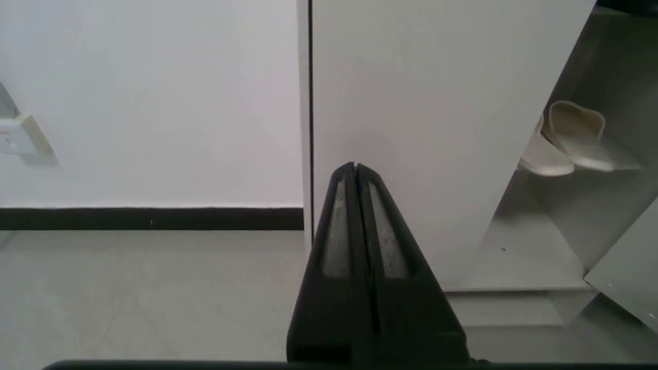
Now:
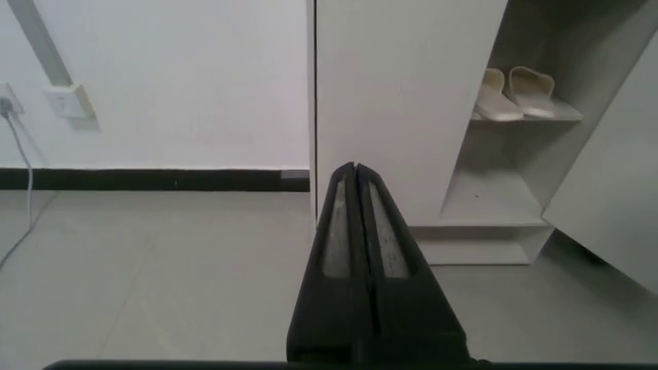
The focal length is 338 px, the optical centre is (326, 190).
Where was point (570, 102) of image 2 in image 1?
[622, 142]
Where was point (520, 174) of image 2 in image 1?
[552, 218]
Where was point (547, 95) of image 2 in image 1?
[596, 136]
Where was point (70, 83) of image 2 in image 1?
[16, 114]
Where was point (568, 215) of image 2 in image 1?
[621, 282]
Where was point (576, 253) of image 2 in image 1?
[616, 309]
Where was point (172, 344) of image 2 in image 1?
out of view
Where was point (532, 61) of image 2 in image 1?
[569, 88]
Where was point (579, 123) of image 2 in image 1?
[638, 173]
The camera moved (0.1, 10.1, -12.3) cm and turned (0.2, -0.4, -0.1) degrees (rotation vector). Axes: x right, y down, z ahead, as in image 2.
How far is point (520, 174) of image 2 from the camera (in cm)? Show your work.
In image 1: (552, 218)
Lens distortion: small
Without the rotation = (552, 218) rotated by (-0.2, 0.4, 0.1) degrees = (555, 220)
Disparity in y = 220 - 174 = 46 px
Pixels from centre = 220 - 190 = 30 px
Depth = (focal length · move down - pixels from centre · move ahead) / disparity = (338 · 10.1 - 30 · (-12.3)) / 46 = (3413.8 - (-369)) / 46 = 3782.8 / 46 = 82.2 cm
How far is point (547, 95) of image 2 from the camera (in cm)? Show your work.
In image 1: (596, 136)
Lens distortion: small
Without the rotation = (596, 136) rotated by (-0.2, 0.4, 0.1) degrees = (600, 137)
Disparity in x = 600 - 547 = 53 px
Pixels from centre = 600 - 326 = 274 px
Depth = (focal length · move right - pixels from centre · move ahead) / disparity = (338 · 0.1 - 274 · (-12.3)) / 53 = (33.8 - (-3370.2)) / 53 = 3404 / 53 = 64.2 cm
